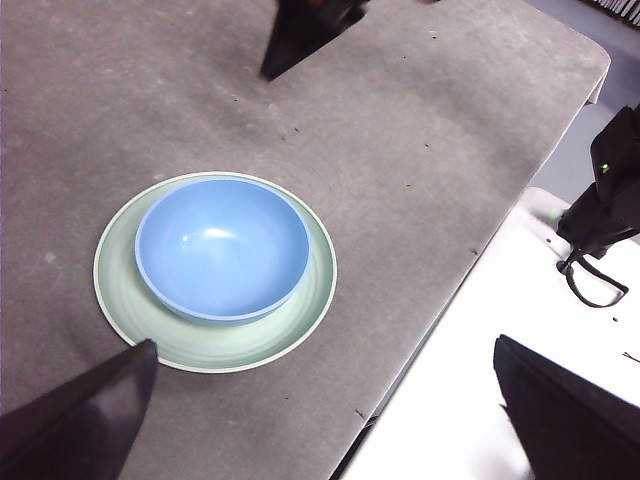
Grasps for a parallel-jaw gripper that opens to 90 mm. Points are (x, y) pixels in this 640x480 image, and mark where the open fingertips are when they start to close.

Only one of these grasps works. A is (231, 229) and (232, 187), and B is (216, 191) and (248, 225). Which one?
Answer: A

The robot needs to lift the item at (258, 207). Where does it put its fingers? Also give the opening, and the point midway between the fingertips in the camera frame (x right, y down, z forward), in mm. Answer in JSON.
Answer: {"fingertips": [[248, 340], [252, 293]], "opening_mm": 43, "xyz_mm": [-64, 63, 377]}

